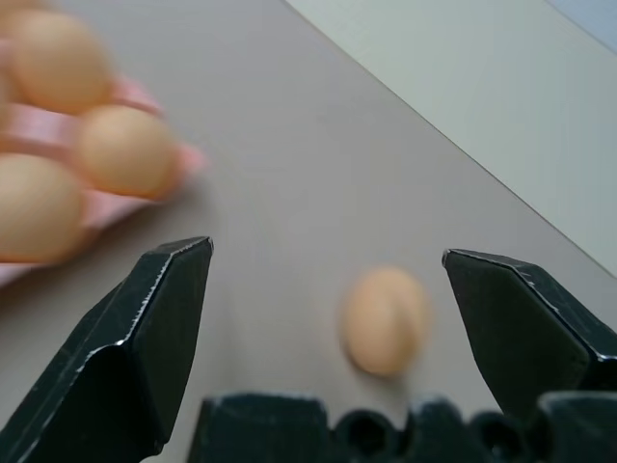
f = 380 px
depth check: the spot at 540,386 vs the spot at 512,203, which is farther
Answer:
spot at 512,203
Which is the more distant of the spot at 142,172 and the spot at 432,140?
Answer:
spot at 432,140
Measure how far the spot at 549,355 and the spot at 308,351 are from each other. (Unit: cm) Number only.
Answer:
10.6
